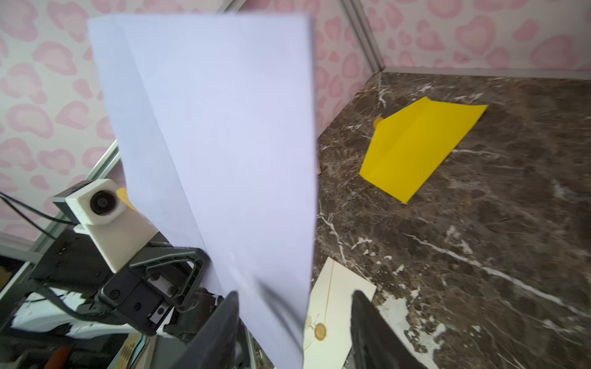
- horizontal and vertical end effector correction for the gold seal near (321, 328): 48 mm right and 291 mm down
